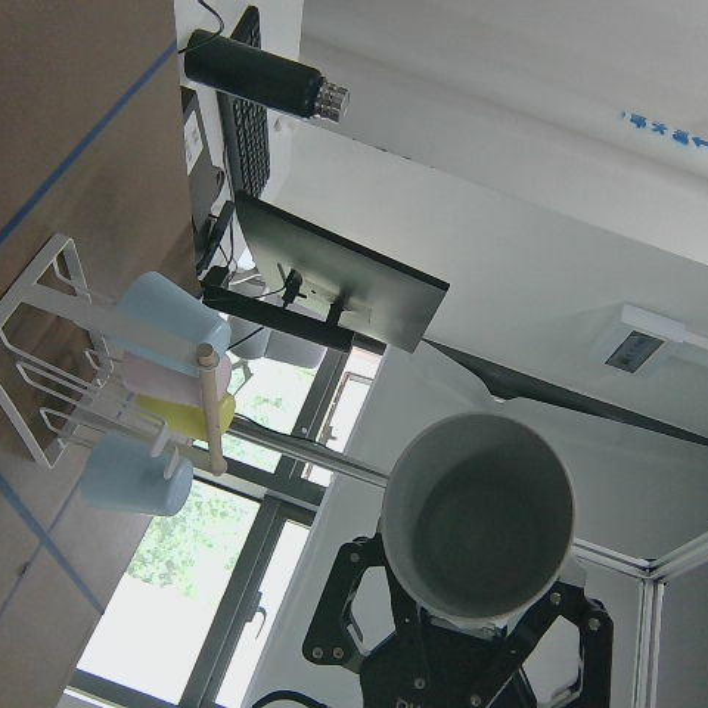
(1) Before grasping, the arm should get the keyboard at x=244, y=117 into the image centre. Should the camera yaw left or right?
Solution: left
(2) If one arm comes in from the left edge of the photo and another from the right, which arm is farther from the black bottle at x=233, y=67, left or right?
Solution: right
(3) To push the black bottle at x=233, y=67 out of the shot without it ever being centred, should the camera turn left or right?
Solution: right
